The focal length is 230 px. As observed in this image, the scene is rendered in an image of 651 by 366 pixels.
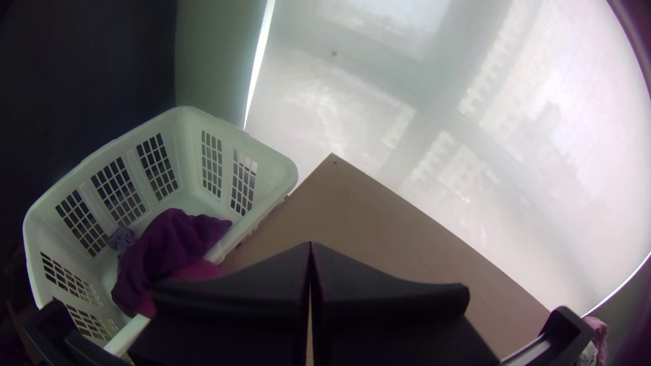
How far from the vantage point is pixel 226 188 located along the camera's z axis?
59.9 centimetres

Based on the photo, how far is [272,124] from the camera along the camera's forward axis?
0.78 meters

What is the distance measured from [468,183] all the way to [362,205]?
1.074 ft

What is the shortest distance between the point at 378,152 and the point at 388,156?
31 millimetres

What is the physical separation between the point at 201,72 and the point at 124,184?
0.60 meters

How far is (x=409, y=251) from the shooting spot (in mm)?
417

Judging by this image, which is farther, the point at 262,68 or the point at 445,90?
the point at 262,68

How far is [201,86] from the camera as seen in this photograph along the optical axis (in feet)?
2.85

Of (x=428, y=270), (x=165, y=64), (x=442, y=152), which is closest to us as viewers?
(x=428, y=270)

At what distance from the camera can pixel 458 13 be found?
31.6cm

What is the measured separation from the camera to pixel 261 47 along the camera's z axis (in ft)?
2.05

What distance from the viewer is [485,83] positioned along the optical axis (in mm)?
373

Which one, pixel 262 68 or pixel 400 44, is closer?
pixel 400 44

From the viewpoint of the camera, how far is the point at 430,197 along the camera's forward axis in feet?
2.02

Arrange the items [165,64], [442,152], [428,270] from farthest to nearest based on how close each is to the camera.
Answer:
[165,64], [442,152], [428,270]

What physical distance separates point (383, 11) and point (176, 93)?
1058 millimetres

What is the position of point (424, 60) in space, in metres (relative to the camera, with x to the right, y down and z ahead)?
(0.261, -0.287, 0.426)

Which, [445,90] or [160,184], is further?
[160,184]

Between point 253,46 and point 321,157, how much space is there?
429mm

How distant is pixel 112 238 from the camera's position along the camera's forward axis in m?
0.44

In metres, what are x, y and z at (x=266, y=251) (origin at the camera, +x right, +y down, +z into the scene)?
(-0.065, 0.098, 0.346)

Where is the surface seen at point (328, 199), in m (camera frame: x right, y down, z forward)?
(0.037, 0.023, 0.450)

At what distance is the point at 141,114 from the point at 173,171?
633 millimetres
